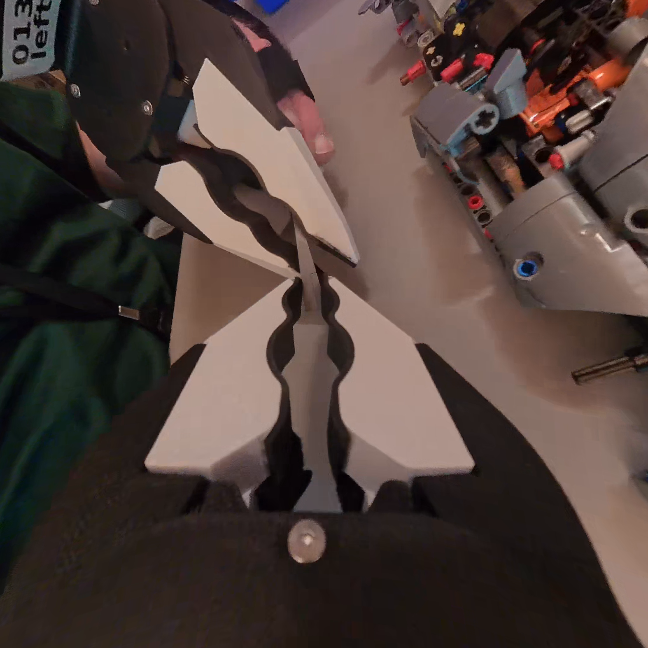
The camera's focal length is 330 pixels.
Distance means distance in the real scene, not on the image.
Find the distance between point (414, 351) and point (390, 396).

19 mm

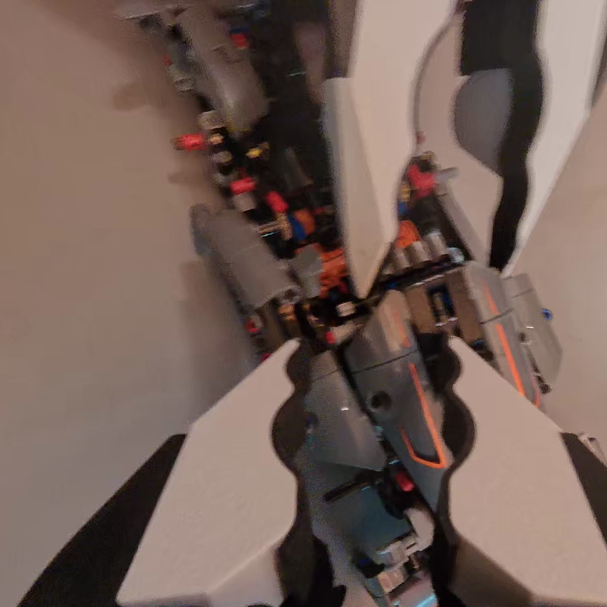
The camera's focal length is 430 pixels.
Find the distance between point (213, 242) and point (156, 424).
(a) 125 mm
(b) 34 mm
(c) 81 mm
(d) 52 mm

(c)

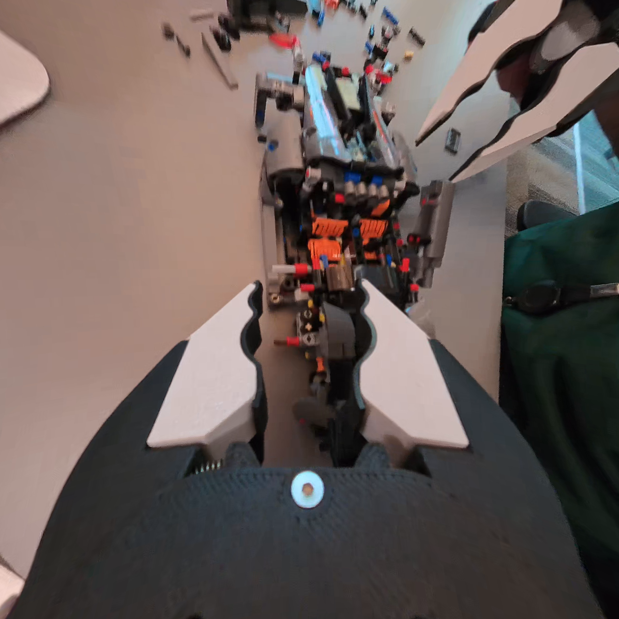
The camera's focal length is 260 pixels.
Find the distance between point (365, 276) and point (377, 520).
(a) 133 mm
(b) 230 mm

(a)

